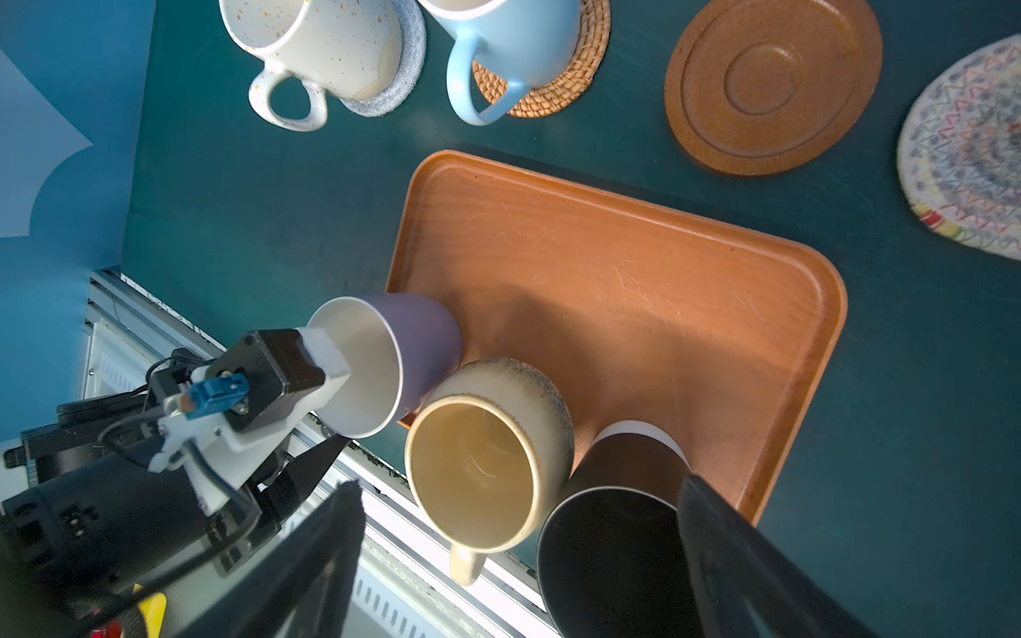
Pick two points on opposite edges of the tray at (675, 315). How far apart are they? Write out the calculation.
True size ≈ 31.2 cm
Opposite edges: (393, 257), (812, 394)
Size in the image = √((812 - 393)² + (394 - 257)²) = 441 px
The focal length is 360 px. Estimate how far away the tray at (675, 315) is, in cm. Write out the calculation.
Distance from the camera = focal length · true size / size in the image = 360 · 31.2 / 441 = 25.5 cm
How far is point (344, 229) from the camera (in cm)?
34.3
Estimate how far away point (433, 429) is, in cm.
22.0
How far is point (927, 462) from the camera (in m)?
0.203
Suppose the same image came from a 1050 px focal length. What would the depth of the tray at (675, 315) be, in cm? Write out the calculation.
Distance from the camera = focal length · true size / size in the image = 1050 · 31.2 / 441 = 74.3 cm
